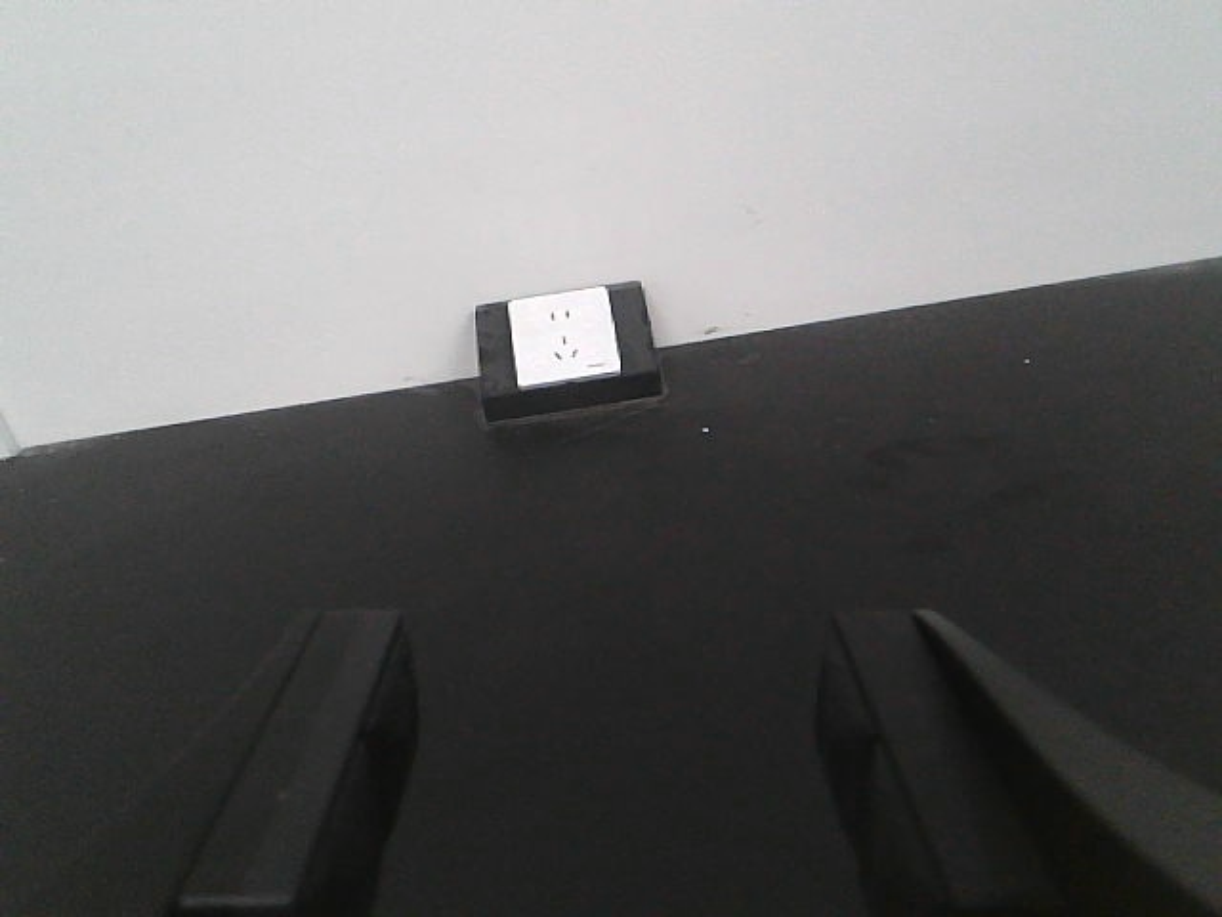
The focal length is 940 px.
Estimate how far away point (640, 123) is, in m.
0.744
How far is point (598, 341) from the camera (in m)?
0.770
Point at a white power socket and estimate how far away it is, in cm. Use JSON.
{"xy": [562, 333], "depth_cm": 77.5}
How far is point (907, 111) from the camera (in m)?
0.759
